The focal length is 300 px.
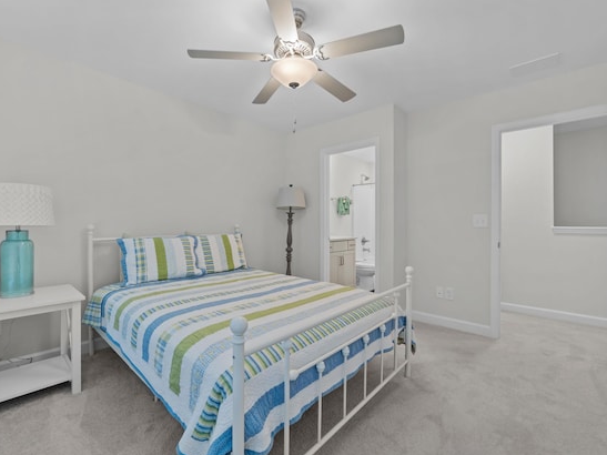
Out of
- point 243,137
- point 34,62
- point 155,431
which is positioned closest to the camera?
point 155,431

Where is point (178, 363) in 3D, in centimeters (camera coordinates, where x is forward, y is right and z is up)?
(130, -55, -59)

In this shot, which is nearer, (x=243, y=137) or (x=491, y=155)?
(x=491, y=155)

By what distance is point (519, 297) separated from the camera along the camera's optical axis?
12.8 feet

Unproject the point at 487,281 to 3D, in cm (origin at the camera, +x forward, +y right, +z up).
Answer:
(309, 179, -53)

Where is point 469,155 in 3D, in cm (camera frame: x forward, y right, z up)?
(318, 167, 73)

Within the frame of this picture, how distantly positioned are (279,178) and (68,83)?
247 cm

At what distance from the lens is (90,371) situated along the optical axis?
2.17 metres

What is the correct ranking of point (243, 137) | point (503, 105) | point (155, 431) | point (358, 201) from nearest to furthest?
point (155, 431) < point (503, 105) < point (243, 137) < point (358, 201)

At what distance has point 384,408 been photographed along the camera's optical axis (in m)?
1.82

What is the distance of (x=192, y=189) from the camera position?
10.5 feet

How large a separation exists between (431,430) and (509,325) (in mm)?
2343

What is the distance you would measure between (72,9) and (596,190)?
535 cm

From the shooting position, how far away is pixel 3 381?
5.82ft

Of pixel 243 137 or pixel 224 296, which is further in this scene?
pixel 243 137

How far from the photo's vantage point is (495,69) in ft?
8.57

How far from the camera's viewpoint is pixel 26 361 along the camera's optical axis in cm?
215

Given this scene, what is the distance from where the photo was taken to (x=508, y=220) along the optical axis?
405 cm

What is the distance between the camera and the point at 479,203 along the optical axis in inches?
123

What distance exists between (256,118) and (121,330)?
2.74 m

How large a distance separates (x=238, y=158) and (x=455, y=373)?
9.89 ft

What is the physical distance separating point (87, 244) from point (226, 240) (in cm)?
120

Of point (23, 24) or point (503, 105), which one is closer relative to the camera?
point (23, 24)
